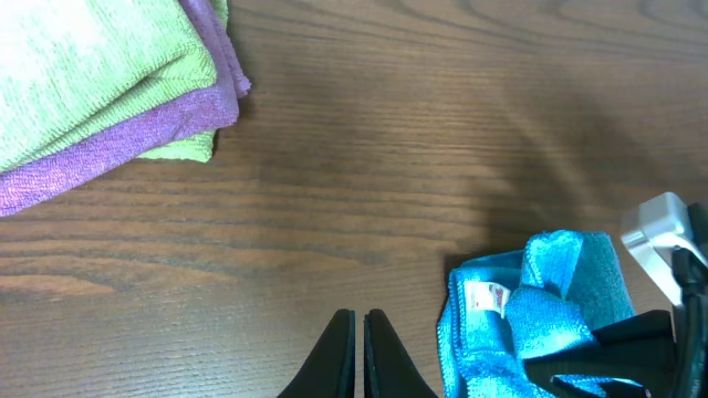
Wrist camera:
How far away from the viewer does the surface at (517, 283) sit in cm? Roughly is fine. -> 25
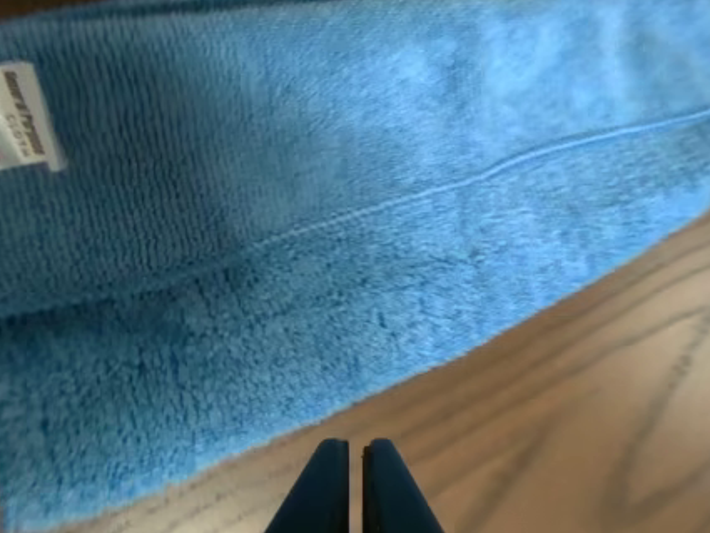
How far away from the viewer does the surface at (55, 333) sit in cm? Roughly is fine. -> 12
